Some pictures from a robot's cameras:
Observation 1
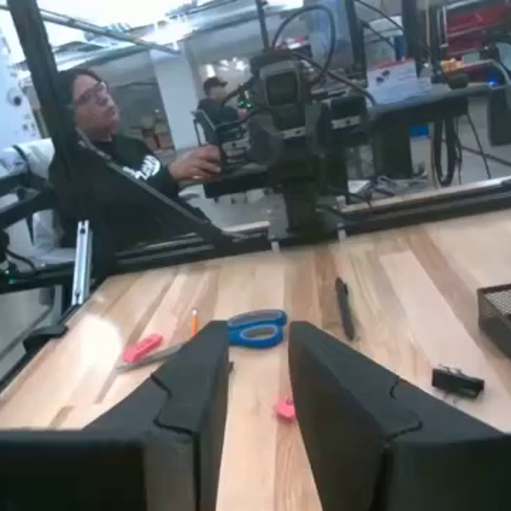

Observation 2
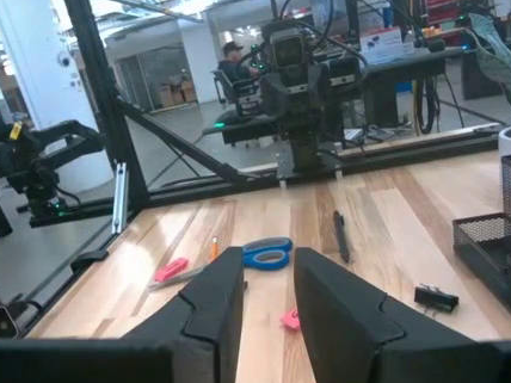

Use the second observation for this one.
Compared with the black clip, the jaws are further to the left in the image.
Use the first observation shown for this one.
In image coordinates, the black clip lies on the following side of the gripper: right.
